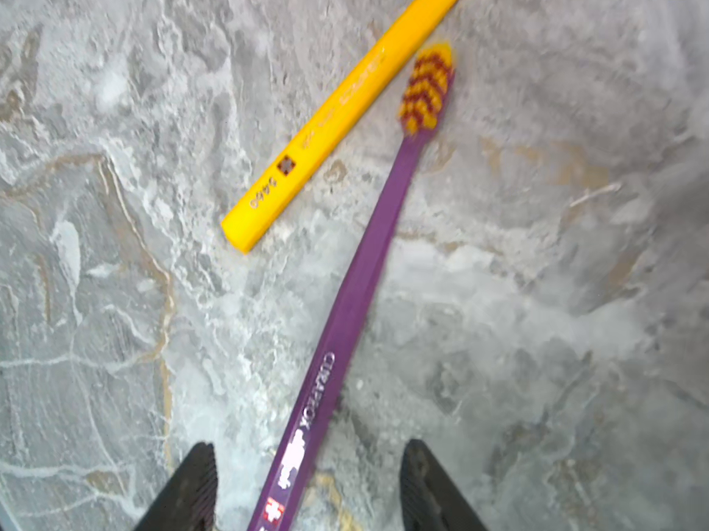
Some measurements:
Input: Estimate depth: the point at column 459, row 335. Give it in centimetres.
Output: 13.6 cm
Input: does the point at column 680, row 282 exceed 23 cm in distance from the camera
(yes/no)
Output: No
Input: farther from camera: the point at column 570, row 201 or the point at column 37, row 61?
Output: The point at column 37, row 61
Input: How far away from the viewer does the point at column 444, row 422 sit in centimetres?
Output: 13.5 cm
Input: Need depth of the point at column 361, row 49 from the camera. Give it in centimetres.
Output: 14.7 cm
